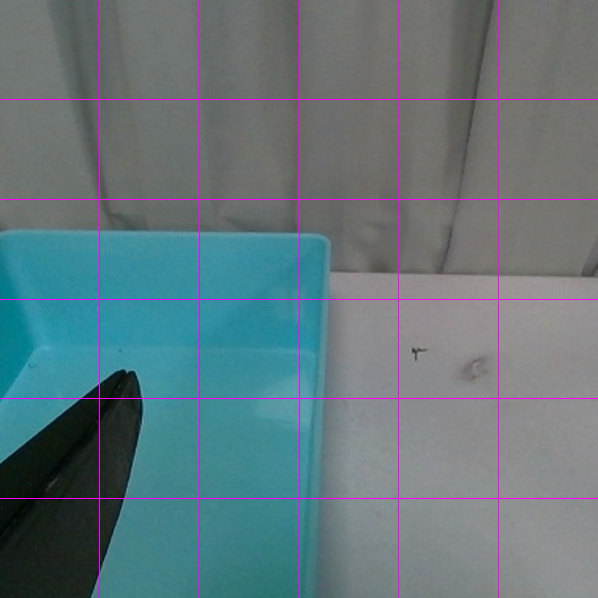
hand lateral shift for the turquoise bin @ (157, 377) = Left 13 centimeters
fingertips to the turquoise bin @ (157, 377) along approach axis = 28 centimeters
